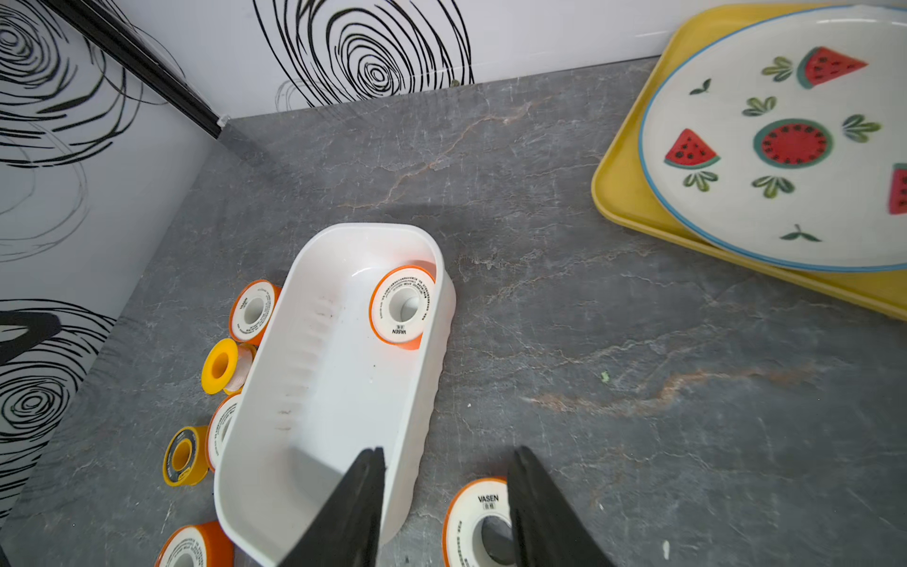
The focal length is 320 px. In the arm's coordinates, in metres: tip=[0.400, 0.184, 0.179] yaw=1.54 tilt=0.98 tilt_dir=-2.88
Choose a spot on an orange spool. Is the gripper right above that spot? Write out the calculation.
Orange spool: at (471, 520)
Spot straight below the gripper: (534, 456)
Error right in the image ≈ -0.041 m
Error up in the image ≈ -0.036 m
Image right, in the arm's axes = (cos(yaw), sin(yaw)) = (cos(1.54), sin(1.54)) = (0.031, 1.000)
Image up, in the arm's axes = (-sin(yaw), cos(yaw)) = (-1.000, 0.031)
Move = error right × image right + error up × image up = -0.041 × (0.031, 1.000) + (-0.036) × (-1.000, 0.031) = (0.035, -0.042) m
Target = tip + move = (0.400, 0.184) + (0.035, -0.042) = (0.435, 0.142) m
Distance to move = √(0.035² + (-0.042)²) = 0.055 m
Lined up (within 0.02 m)? 0.055 ≥ 0.02, so no
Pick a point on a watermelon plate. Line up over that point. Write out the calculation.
Watermelon plate: at (785, 142)
Spot straight below the gripper: (534, 456)
Error right in the image ≈ 0.203 m
Error up in the image ≈ 0.192 m
Image right, in the arm's axes = (cos(yaw), sin(yaw)) = (cos(1.54), sin(1.54)) = (0.031, 1.000)
Image up, in the arm's axes = (-sin(yaw), cos(yaw)) = (-1.000, 0.031)
Move = error right × image right + error up × image up = 0.203 × (0.031, 1.000) + 0.192 × (-1.000, 0.031) = (-0.186, 0.209) m
Target = tip + move = (0.400, 0.184) + (-0.186, 0.209) = (0.214, 0.393) m
Distance to move = √((-0.186)² + 0.209²) = 0.280 m
Lined up before moving (within 0.02 m)? 0.280 ≥ 0.02, so no
